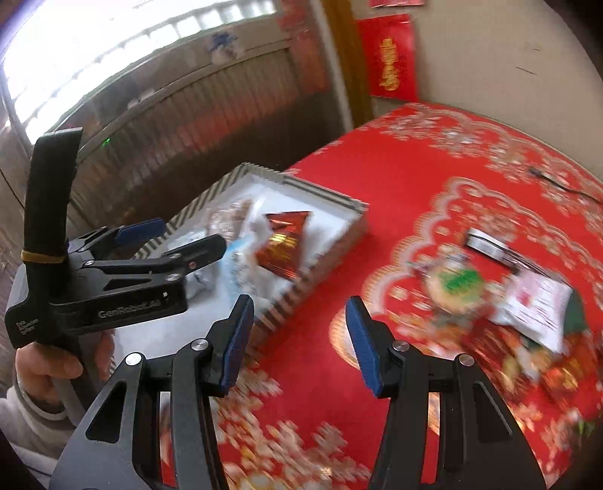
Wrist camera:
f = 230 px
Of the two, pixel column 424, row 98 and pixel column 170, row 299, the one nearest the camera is pixel column 170, row 299.
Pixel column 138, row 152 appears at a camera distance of 35cm.
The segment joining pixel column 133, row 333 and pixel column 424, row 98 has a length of 79cm.
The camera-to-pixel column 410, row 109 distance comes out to 43cm.
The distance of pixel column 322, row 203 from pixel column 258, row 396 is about 21cm.
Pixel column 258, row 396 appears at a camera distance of 16cm.
